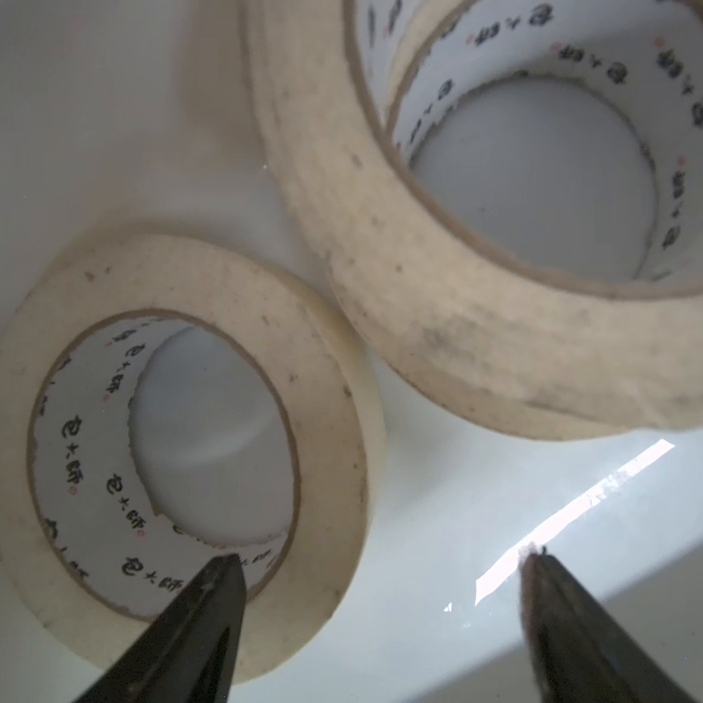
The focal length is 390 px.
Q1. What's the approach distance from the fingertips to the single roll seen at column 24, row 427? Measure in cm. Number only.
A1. 2.6

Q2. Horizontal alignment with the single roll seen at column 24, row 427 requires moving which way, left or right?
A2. left

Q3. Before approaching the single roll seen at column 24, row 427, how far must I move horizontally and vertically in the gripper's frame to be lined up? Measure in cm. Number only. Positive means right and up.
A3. [-9.9, 2.1]

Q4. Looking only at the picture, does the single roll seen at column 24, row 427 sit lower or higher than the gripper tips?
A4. higher

